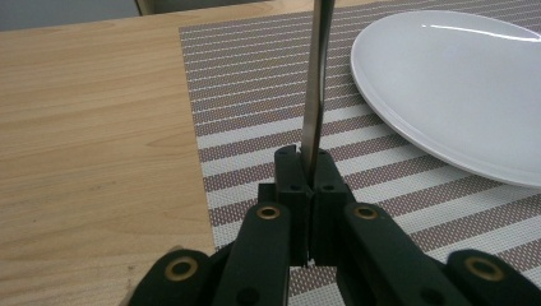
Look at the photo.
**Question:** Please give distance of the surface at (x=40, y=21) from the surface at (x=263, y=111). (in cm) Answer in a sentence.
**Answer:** Measured point to point, the surface at (x=40, y=21) and the surface at (x=263, y=111) are 141.6 cm apart.

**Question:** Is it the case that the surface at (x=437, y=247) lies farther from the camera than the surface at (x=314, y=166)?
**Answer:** yep

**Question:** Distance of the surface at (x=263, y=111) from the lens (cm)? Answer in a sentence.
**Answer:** From the lens, the surface at (x=263, y=111) is about 20.9 cm away.

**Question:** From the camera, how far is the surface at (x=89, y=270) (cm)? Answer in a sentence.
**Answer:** The surface at (x=89, y=270) sits 13.9 cm from the camera.

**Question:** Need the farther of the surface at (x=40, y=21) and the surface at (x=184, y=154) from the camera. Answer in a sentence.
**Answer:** In this photo, of the surface at (x=40, y=21) and the surface at (x=184, y=154), the more distant one is the surface at (x=40, y=21).

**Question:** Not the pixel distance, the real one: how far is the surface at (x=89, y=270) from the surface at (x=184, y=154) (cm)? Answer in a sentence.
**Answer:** The real-world distance between the surface at (x=89, y=270) and the surface at (x=184, y=154) is approximately 8.1 cm.

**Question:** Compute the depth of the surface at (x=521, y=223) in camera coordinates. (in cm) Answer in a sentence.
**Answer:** The image puts the surface at (x=521, y=223) at a depth of 15.9 cm.

